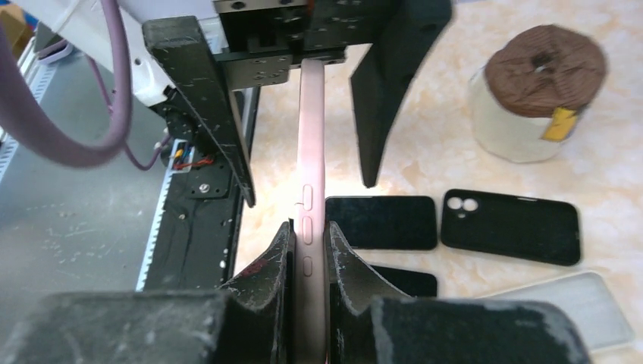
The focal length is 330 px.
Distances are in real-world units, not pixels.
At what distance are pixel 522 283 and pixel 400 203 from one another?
164 millimetres

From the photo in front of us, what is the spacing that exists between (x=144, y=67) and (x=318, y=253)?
13.71 inches

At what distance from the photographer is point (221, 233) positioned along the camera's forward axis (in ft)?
1.53

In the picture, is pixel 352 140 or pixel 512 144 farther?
pixel 352 140

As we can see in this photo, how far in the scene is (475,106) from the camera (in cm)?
43.1

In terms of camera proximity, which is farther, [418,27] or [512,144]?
[512,144]

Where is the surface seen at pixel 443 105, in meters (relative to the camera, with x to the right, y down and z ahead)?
(0.182, -0.118, 0.487)

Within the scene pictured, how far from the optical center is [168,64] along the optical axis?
13.0cm

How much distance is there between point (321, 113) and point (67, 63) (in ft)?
2.69

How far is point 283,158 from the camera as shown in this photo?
50.4cm

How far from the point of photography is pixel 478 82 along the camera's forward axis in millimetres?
398

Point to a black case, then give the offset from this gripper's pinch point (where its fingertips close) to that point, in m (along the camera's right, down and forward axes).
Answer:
[512,225], offset (0.235, 0.029, 0.244)

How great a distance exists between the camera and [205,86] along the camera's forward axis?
0.484 ft

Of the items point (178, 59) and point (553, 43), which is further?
point (553, 43)

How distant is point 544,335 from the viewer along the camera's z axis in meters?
0.03

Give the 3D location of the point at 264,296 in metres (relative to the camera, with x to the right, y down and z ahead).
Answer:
(-0.012, 0.024, 0.071)

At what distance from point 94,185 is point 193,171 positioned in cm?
18.6

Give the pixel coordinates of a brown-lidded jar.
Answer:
(543, 92)

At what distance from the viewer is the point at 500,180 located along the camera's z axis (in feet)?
1.39

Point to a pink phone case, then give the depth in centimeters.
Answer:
[311, 163], 14.1 centimeters
